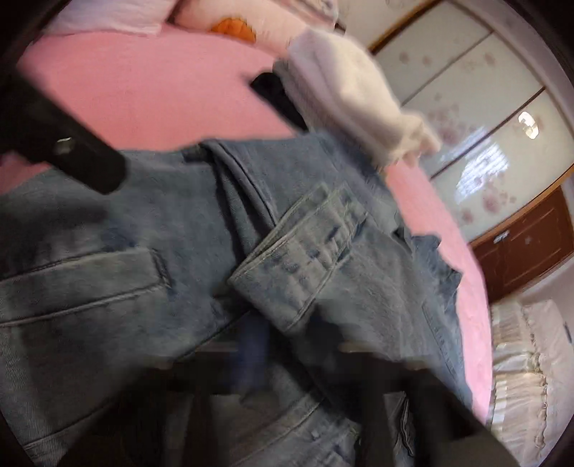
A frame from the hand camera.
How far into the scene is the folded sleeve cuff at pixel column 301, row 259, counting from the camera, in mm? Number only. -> 147
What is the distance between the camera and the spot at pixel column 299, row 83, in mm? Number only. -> 281
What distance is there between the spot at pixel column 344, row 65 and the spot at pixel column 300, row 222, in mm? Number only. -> 274
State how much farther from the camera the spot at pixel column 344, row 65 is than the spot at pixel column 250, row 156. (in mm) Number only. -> 70
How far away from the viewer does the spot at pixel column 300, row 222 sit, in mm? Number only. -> 163
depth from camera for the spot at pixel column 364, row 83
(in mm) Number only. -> 259
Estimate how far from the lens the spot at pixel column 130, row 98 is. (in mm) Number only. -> 138
